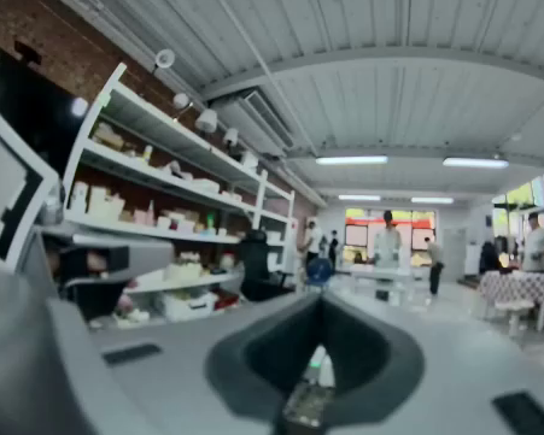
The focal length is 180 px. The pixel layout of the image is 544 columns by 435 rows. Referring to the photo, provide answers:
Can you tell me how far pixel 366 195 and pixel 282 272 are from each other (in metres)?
3.826

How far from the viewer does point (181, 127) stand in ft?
4.525

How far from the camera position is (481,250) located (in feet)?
10.926

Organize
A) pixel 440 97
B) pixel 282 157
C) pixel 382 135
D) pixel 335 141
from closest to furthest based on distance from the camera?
1. pixel 440 97
2. pixel 382 135
3. pixel 335 141
4. pixel 282 157

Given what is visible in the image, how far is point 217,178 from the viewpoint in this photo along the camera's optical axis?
2558 mm

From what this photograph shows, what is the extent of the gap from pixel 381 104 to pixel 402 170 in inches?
85.26

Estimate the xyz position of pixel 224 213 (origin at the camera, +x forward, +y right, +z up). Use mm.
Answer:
(2653, -674, 48)

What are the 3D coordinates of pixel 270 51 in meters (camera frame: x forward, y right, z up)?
(1.432, -0.114, 1.649)

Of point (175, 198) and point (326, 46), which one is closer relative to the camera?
point (326, 46)

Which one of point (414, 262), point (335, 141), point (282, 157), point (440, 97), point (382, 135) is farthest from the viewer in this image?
point (414, 262)

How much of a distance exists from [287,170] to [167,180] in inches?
101.85

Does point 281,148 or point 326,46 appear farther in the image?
point 281,148

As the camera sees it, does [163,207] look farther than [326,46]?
Yes

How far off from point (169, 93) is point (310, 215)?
5190mm

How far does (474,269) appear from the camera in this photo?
3.409 m

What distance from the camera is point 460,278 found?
3747 mm

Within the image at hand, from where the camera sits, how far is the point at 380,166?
10.864ft

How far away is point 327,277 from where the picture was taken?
2.878 metres

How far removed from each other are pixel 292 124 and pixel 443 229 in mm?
5984

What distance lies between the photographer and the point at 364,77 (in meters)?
1.425

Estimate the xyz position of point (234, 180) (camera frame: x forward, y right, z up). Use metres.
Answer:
(2.613, -0.543, 0.526)

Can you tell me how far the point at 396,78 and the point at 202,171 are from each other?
2549mm

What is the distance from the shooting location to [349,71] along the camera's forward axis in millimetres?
1421
